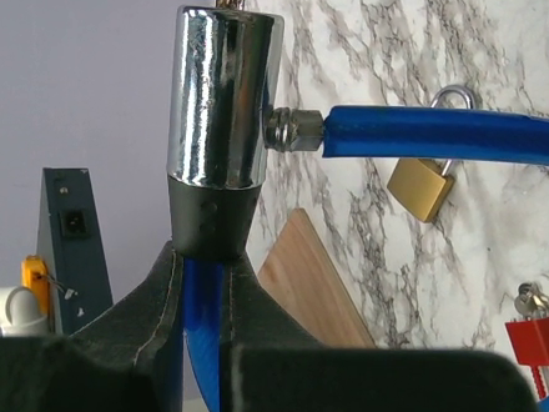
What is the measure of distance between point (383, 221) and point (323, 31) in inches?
9.16

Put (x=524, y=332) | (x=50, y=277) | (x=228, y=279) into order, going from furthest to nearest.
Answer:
(x=50, y=277) → (x=524, y=332) → (x=228, y=279)

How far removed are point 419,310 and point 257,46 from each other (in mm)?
411

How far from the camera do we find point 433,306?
453 millimetres

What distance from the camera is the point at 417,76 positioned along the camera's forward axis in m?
0.45

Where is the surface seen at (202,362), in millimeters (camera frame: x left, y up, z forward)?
(19, -41, 128)

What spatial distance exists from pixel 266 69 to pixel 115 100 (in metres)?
0.70

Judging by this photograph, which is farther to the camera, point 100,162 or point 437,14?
point 100,162

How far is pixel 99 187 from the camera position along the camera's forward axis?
714mm

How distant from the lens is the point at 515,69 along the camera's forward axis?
0.37 meters

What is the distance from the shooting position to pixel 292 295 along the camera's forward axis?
2.102 ft

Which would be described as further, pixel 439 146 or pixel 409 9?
pixel 409 9

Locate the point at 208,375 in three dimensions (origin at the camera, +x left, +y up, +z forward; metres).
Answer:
(0.017, -0.044, 0.127)

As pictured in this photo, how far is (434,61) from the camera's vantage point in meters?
0.43

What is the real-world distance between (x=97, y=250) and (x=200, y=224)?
0.33 meters

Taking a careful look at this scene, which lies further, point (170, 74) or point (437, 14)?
point (170, 74)

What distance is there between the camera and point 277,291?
672mm

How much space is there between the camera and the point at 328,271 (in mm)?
576

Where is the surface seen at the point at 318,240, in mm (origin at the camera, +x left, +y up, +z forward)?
(-52, -41, 600)

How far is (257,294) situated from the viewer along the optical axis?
4.01 inches

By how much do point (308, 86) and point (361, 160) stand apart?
13.3 cm

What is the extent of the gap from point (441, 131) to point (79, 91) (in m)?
0.71

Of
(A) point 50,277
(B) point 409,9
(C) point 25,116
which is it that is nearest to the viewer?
(A) point 50,277
